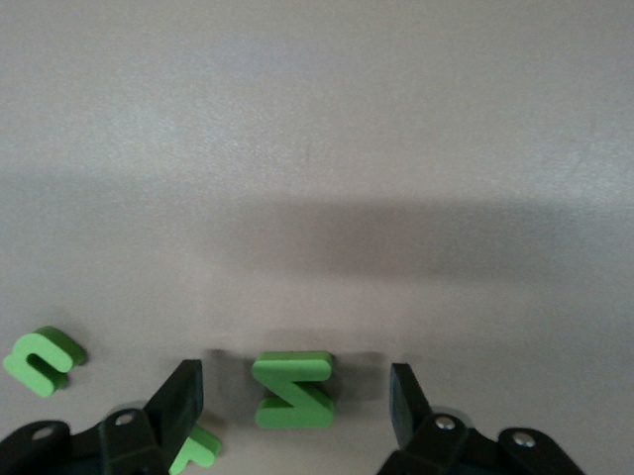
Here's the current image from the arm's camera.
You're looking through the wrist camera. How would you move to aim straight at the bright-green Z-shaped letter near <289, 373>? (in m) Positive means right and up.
(-0.002, 0.011)
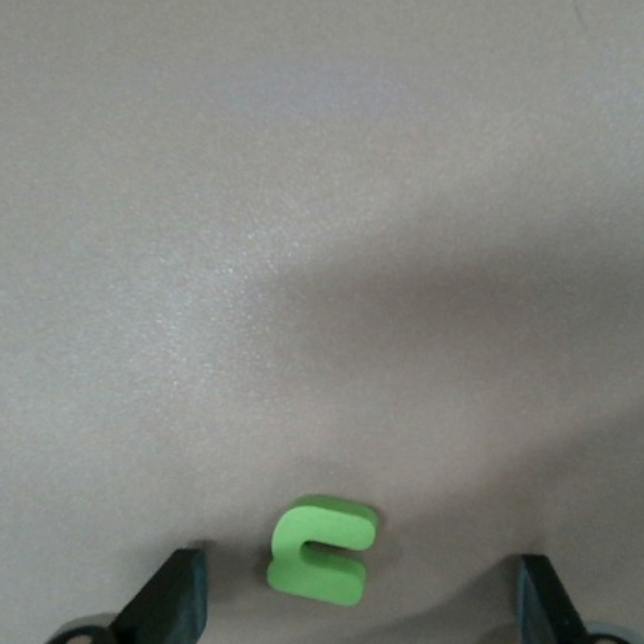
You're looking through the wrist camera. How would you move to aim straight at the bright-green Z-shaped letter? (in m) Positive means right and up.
(-0.012, 0.014)
